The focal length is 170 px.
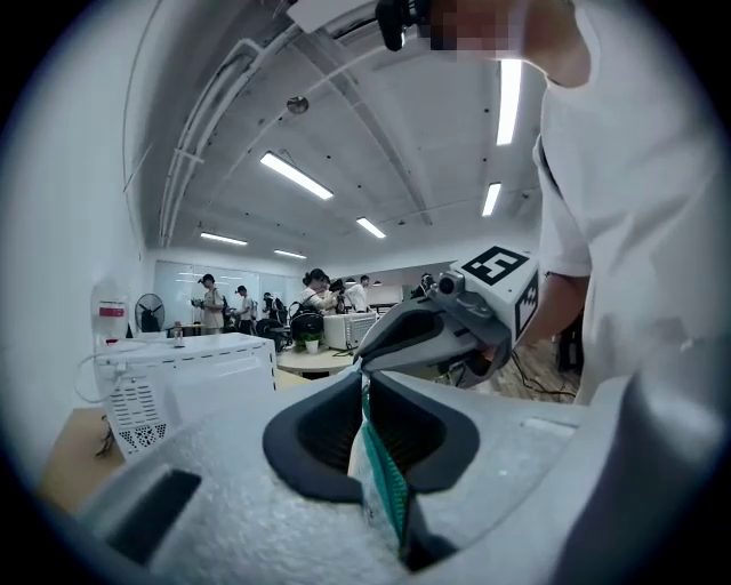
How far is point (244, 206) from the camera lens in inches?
147.03

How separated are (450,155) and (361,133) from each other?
5.268ft

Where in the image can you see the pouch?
[382, 480]

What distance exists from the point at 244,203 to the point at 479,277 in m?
5.203

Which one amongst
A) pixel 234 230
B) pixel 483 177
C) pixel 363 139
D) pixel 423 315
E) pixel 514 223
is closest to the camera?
pixel 423 315

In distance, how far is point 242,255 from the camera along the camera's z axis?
4.799 metres

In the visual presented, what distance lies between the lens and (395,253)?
5.560 metres

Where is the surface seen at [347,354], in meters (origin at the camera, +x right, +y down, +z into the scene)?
(-0.132, 0.483, 1.199)

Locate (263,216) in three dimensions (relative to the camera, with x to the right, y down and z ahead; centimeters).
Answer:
(-298.9, -209.3, 437.4)

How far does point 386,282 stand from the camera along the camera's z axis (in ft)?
19.953

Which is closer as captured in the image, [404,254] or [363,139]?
[363,139]

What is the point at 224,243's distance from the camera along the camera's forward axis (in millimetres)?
4326

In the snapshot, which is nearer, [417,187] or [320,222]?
[417,187]

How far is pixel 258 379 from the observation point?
0.392 metres

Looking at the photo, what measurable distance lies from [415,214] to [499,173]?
2.260 m

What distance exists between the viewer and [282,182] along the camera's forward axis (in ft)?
10.320

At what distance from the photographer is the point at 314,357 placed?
1.155 m

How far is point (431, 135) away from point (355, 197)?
2.285 metres
